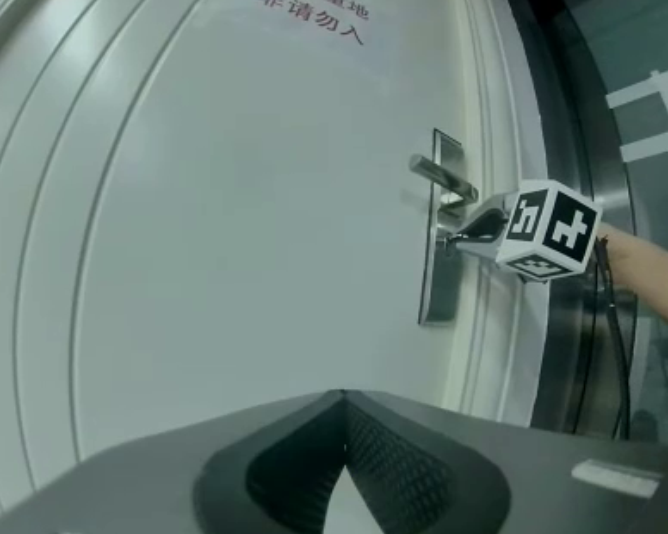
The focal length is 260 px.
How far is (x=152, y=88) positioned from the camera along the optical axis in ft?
0.789

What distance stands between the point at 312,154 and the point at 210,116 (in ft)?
0.439

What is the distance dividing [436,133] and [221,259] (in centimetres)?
39.9

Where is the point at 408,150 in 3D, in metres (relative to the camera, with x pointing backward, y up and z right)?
(-0.380, 0.185, 0.118)

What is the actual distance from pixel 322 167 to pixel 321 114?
0.080m

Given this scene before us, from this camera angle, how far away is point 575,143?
1.532 ft

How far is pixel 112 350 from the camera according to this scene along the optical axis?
224 millimetres

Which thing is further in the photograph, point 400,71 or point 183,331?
point 400,71

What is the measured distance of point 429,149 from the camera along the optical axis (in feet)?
1.305

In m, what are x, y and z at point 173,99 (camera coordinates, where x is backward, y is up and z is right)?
(-0.251, 0.200, -0.194)

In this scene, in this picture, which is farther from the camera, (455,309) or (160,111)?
(455,309)

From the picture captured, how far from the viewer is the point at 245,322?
0.281 metres

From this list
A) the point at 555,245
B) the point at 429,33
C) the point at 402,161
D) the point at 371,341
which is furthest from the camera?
the point at 429,33

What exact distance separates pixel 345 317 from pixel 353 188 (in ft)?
0.565

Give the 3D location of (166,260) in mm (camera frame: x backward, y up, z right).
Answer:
(-251, 6, -179)

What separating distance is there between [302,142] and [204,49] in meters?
0.189

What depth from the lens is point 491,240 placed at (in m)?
0.307

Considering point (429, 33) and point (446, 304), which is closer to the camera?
point (446, 304)

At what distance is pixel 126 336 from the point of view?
0.231m

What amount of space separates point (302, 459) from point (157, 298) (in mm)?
247

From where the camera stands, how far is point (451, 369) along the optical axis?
39.0cm

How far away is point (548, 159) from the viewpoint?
0.530 meters

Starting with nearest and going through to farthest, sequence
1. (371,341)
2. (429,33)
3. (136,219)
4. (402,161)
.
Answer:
(136,219), (371,341), (402,161), (429,33)
